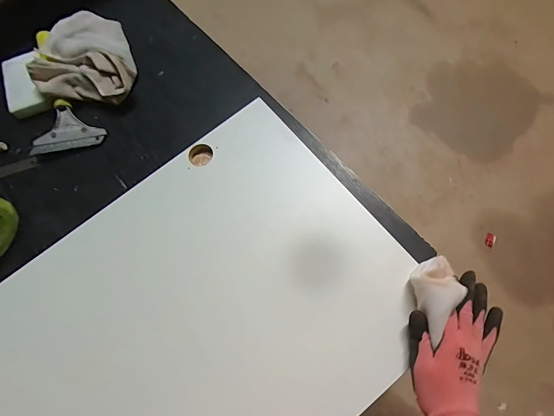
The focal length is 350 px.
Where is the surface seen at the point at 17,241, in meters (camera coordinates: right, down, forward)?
(-0.346, 0.048, 0.505)

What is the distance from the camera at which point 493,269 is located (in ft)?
3.71

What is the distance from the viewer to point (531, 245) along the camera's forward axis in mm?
1143

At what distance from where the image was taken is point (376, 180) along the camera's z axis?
1.32 m

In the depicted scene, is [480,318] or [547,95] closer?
[480,318]

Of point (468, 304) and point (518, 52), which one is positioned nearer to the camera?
point (468, 304)

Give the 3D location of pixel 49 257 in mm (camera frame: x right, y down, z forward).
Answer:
(-298, 69, 491)

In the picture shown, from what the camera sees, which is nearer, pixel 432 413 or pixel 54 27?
pixel 432 413

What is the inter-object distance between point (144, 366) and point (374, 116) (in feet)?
4.15

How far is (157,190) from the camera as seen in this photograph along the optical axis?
508 millimetres

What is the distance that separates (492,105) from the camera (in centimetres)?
138.3

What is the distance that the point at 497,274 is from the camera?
1.13 m

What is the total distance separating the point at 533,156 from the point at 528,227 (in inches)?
11.67

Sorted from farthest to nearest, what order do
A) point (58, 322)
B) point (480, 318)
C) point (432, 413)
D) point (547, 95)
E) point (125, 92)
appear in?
point (547, 95)
point (125, 92)
point (58, 322)
point (480, 318)
point (432, 413)

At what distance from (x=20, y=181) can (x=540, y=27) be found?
6.398 feet

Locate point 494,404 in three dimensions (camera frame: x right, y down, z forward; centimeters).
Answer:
(69.6, 62.8, 99.0)

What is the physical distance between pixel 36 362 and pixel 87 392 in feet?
0.24

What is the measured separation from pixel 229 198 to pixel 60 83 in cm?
29.9

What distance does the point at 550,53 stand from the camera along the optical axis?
1.42 m

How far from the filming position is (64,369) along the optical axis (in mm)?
474

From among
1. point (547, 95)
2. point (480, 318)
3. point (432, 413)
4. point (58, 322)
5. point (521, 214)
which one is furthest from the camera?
point (547, 95)

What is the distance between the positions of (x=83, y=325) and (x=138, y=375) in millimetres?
102

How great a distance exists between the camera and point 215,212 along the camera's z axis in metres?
0.52
